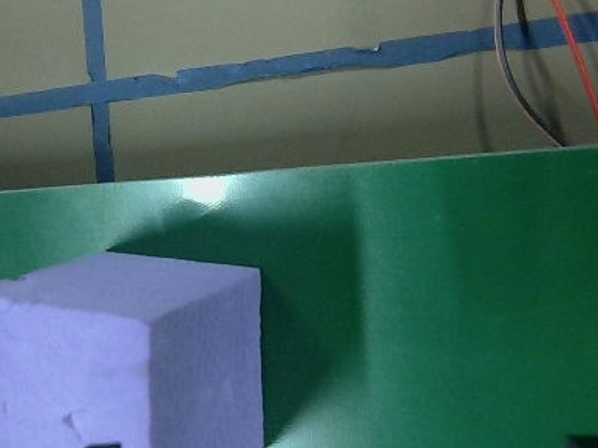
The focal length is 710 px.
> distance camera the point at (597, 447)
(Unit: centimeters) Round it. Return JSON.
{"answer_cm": 14}
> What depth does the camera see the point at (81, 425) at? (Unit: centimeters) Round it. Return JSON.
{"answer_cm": 19}
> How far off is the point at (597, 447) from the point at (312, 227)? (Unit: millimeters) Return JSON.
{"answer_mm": 101}
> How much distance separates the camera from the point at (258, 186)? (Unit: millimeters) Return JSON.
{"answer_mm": 221}
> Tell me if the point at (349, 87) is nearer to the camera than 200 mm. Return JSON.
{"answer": false}
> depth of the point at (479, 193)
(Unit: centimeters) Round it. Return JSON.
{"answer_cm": 20}
